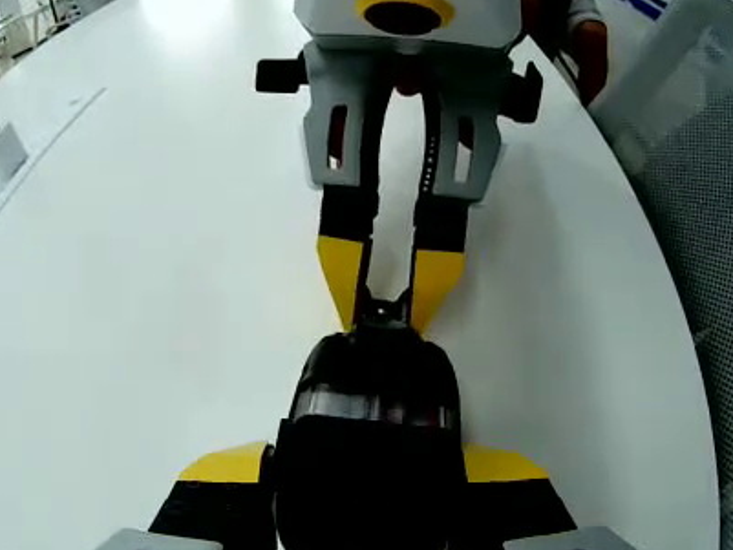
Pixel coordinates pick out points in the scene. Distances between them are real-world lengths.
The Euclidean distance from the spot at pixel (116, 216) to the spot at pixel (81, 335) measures 10 cm.
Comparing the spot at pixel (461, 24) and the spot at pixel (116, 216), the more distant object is the spot at pixel (116, 216).
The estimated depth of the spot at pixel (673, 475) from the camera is 14 cm.
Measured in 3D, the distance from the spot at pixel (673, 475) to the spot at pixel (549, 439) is 8 cm.
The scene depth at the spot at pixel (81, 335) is 18 cm.
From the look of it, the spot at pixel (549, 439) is 16 cm from the camera.
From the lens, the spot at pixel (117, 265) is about 21 cm away.
